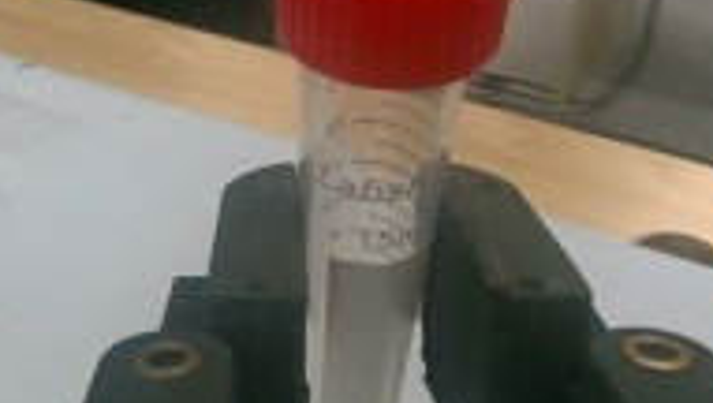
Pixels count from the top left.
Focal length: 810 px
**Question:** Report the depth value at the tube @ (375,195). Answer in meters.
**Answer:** ~0.077 m

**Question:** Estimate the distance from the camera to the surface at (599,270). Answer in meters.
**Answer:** ~0.340 m

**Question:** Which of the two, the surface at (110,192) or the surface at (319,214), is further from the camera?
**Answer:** the surface at (110,192)

